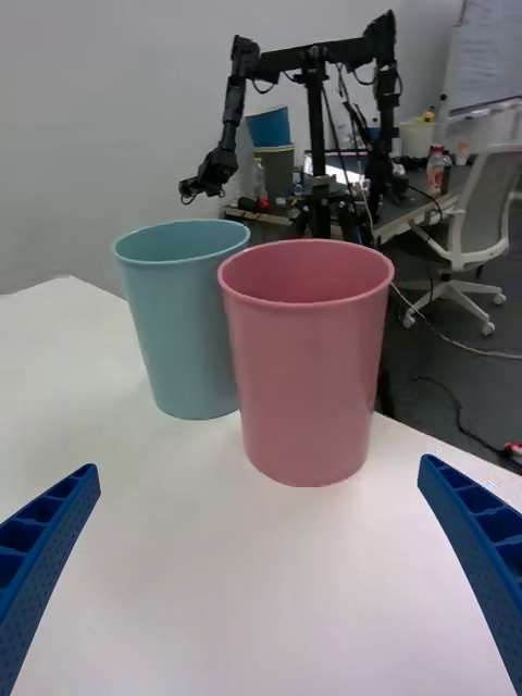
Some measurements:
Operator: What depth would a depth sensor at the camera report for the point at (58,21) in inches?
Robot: About 51.7 inches.
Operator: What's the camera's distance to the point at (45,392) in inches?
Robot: Close to 25.0 inches.
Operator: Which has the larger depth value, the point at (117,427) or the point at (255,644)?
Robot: I'd go with the point at (117,427).
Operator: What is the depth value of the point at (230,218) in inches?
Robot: Roughly 80.8 inches.
